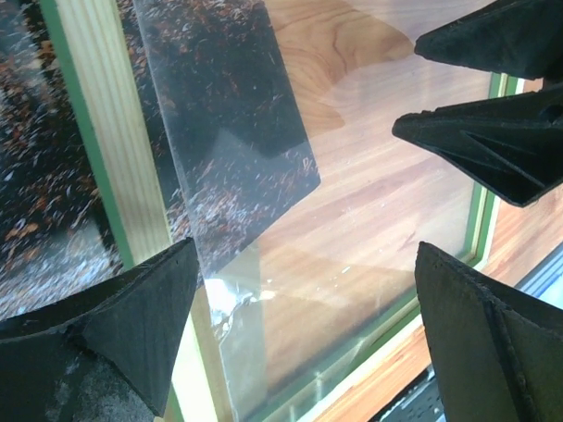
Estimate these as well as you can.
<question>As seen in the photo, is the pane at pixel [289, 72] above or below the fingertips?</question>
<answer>above</answer>
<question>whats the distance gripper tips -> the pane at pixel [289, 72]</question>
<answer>around 0.099 metres</answer>
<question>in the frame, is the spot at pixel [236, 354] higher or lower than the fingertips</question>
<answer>lower</answer>
